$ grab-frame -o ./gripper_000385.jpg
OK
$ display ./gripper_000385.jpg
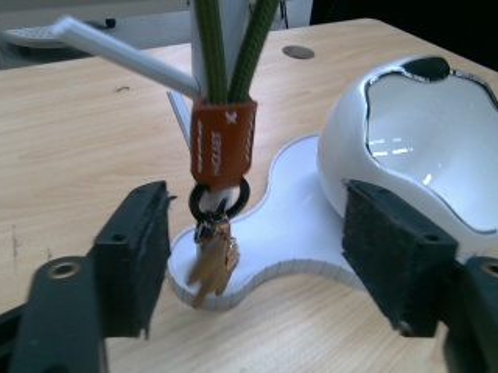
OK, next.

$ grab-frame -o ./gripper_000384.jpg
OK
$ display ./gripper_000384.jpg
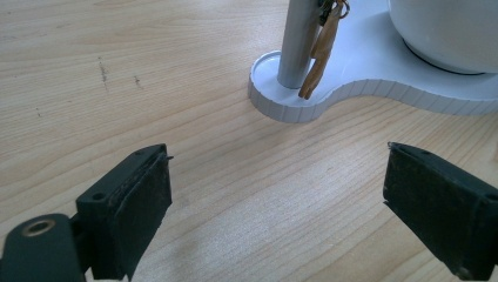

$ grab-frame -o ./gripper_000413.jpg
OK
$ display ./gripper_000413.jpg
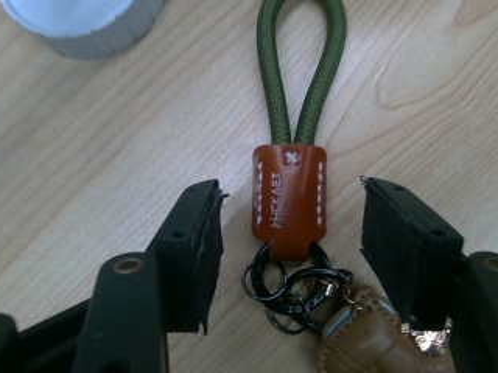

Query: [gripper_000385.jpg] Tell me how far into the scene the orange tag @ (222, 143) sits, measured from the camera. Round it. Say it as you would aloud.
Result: five inches
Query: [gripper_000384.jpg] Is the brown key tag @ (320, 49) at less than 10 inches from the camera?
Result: yes
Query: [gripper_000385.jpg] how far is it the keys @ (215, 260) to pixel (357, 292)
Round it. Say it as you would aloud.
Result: five inches
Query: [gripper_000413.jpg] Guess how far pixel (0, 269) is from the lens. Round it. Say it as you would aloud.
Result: five inches
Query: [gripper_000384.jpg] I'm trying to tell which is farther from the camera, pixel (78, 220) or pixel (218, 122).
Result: pixel (218, 122)
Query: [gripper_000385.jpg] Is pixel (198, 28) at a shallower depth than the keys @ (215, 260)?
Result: yes
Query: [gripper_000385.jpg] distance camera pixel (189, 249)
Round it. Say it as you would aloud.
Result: nine inches
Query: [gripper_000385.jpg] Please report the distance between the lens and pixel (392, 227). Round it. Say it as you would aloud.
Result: three inches
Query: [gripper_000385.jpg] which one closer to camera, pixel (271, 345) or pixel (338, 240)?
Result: pixel (271, 345)
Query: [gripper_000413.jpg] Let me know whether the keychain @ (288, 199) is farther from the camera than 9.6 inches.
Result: no
